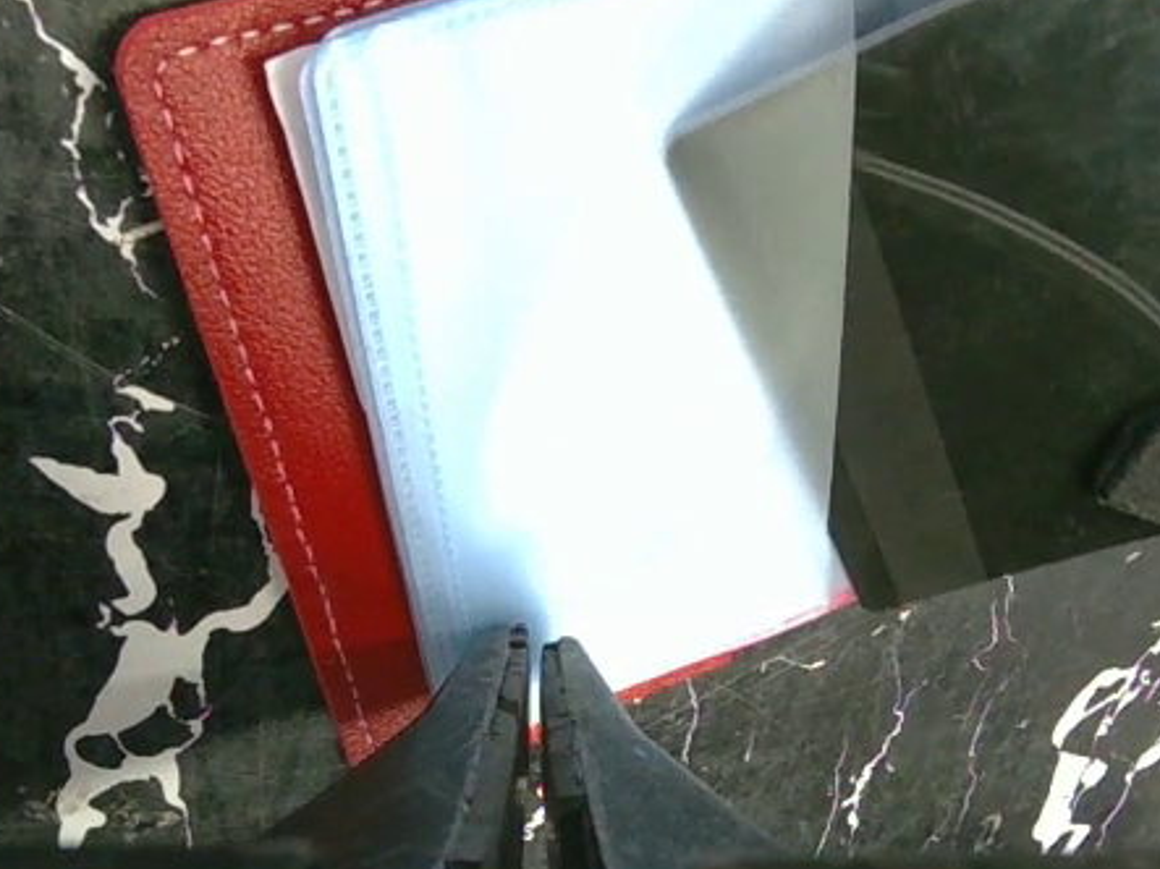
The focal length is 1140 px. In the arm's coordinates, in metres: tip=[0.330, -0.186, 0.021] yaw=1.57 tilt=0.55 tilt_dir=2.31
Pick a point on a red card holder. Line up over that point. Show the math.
Red card holder: at (195, 58)
Spot straight below the gripper: (523, 647)
Offset right in the image ~ -0.032 m
Offset up in the image ~ 0.075 m
Image right, in the arm's axes = (cos(yaw), sin(yaw)) = (cos(1.57), sin(1.57)) = (0.001, 1.000)
Image up, in the arm's axes = (-sin(yaw), cos(yaw)) = (-1.000, 0.001)
Move = offset right * image right + offset up * image up = -0.032 * (0.001, 1.000) + 0.075 * (-1.000, 0.001) = (-0.075, -0.032) m
New position = tip + move = (0.330, -0.186) + (-0.075, -0.032) = (0.255, -0.218) m
Distance to move = sqrt((-0.075)**2 + (-0.032)**2) = 0.082 m
Lined up before moving (within 0.02 m)? 0.082 >= 0.02, so no
